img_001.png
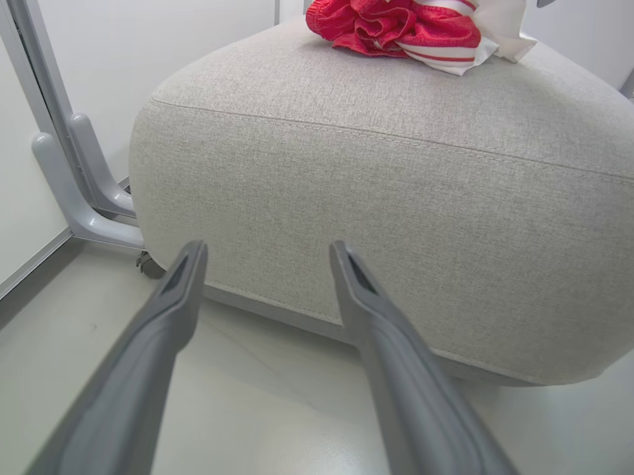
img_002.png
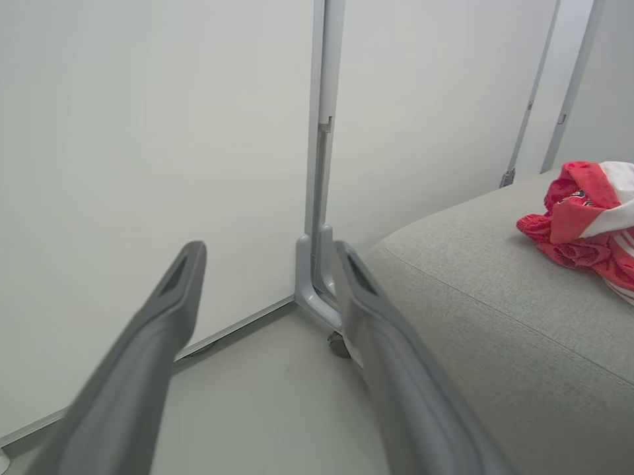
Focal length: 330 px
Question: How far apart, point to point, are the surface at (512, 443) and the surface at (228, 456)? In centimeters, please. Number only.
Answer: 43.5

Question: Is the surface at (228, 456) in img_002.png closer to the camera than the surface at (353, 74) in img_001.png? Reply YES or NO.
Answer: NO

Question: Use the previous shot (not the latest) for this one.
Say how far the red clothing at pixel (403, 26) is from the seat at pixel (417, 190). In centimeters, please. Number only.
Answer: 17.2

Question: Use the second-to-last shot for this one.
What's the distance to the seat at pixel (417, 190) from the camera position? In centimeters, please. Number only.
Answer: 27.1

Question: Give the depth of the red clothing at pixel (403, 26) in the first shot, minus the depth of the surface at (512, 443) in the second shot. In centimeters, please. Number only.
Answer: -9.5

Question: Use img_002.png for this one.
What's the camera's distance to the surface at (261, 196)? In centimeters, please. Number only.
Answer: 65.0

